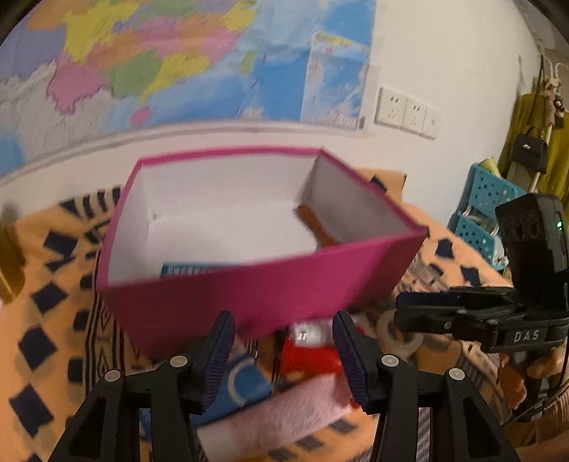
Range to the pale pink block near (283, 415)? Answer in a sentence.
Its depth is about 12.9 cm.
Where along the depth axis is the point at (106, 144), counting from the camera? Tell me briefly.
Around 28.3 cm.
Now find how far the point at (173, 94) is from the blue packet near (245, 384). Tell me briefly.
Roughly 38.6 cm in a straight line.
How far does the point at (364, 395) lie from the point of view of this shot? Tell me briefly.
Estimated at 6.0 cm.
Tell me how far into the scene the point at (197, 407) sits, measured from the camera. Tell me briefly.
Maybe 5.5 cm.
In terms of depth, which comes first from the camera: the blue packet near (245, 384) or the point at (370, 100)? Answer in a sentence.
The blue packet near (245, 384) sits closer.
